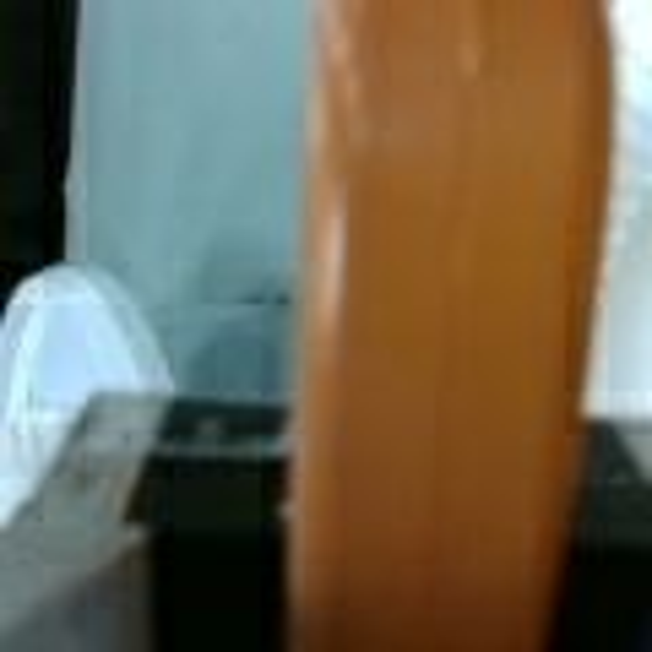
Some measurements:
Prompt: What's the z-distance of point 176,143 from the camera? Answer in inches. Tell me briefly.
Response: The camera depth at point 176,143 is 17.2 inches.

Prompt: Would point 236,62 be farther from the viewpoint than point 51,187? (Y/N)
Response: N

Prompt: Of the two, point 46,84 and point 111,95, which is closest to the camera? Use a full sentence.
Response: Between point 46,84 and point 111,95, the one more in the foreground is point 111,95.

